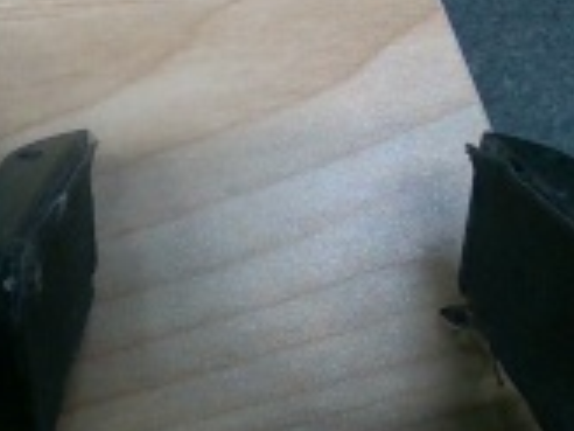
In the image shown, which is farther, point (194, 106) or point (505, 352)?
point (194, 106)

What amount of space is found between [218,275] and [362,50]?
0.155ft

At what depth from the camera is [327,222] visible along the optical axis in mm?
115

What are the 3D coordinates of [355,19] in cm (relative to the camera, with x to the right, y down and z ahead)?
(1.2, -3.4, 13.3)

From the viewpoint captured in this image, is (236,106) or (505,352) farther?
(236,106)

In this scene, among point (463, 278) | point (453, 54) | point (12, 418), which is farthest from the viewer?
point (453, 54)

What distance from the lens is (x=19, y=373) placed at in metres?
0.066

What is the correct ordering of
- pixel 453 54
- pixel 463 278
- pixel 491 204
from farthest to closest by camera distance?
pixel 453 54, pixel 463 278, pixel 491 204

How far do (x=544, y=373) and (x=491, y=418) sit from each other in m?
0.028

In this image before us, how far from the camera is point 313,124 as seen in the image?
0.123 meters

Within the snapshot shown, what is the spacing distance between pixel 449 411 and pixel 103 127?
6.6cm

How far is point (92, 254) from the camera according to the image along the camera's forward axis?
103 millimetres

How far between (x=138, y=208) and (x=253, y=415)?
0.034m

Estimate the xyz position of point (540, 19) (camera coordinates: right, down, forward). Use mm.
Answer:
(309, -242, 956)

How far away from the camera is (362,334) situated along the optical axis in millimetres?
108

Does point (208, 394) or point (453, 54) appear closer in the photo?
point (208, 394)

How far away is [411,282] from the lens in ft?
0.369

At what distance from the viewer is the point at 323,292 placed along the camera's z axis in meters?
0.110

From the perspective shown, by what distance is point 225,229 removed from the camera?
0.371 ft

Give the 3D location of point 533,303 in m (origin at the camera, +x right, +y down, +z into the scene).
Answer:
(0.025, 0.009, 0.081)

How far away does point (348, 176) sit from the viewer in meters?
0.119

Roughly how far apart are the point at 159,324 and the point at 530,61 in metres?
0.899

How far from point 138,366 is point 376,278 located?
36 millimetres
